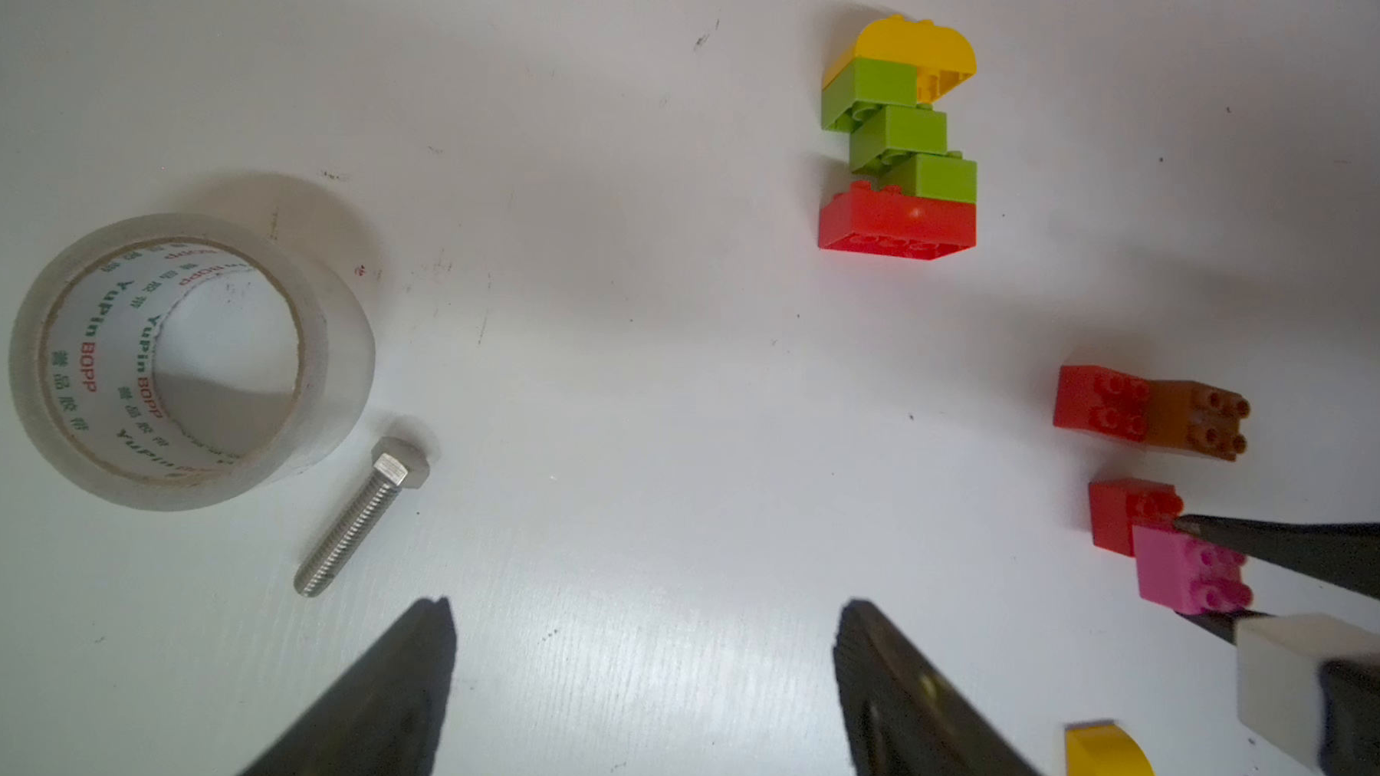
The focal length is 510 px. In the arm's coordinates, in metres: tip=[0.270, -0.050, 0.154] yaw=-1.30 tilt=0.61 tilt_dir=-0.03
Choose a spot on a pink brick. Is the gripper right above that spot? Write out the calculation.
Pink brick: pixel (1186, 566)
Where the gripper would land: (583, 488)
Gap right in the picture ≈ 0.267 m
Gap up in the picture ≈ -0.034 m
Picture right, in the arm's axes = (cos(yaw), sin(yaw)) = (cos(-1.30), sin(-1.30)) = (0.267, -0.964)
Picture up, in the arm's axes = (-sin(yaw), cos(yaw)) = (0.964, 0.267)
Move = gap right × picture right + gap up × picture up = 0.267 × (0.267, -0.964) + (-0.034) × (0.964, 0.267) = (0.039, -0.266) m
Target = tip + move = (0.270, -0.050) + (0.039, -0.266) = (0.309, -0.316) m
Length of the move = √(0.039² + (-0.266)²) = 0.269 m
Lined up (within 0.02 m)? 0.269 ≥ 0.02, so no
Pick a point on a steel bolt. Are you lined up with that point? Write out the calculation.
Steel bolt: pixel (362, 514)
Where the gripper would land: (583, 488)
Gap right in the picture ≈ -0.091 m
Gap up in the picture ≈ -0.006 m
Picture right, in the arm's axes = (cos(yaw), sin(yaw)) = (cos(-1.30), sin(-1.30)) = (0.267, -0.964)
Picture up, in the arm's axes = (-sin(yaw), cos(yaw)) = (0.964, 0.267)
Move = gap right × picture right + gap up × picture up = -0.091 × (0.267, -0.964) + (-0.006) × (0.964, 0.267) = (-0.030, 0.086) m
Target = tip + move = (0.270, -0.050) + (-0.030, 0.086) = (0.240, 0.036) m
Length of the move = √((-0.030)² + 0.086²) = 0.091 m
Lined up (within 0.02 m)? 0.091 ≥ 0.02, so no
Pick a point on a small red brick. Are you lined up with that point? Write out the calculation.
Small red brick: pixel (1122, 514)
Where the gripper would land: (583, 488)
Gap right in the picture ≈ 0.271 m
Gap up in the picture ≈ -0.018 m
Picture right, in the arm's axes = (cos(yaw), sin(yaw)) = (cos(-1.30), sin(-1.30)) = (0.267, -0.964)
Picture up, in the arm's axes = (-sin(yaw), cos(yaw)) = (0.964, 0.267)
Move = gap right × picture right + gap up × picture up = 0.271 × (0.267, -0.964) + (-0.018) × (0.964, 0.267) = (0.055, -0.266) m
Target = tip + move = (0.270, -0.050) + (0.055, -0.266) = (0.325, -0.316) m
Length of the move = √(0.055² + (-0.266)²) = 0.272 m
Lined up (within 0.02 m)? 0.272 ≥ 0.02, so no
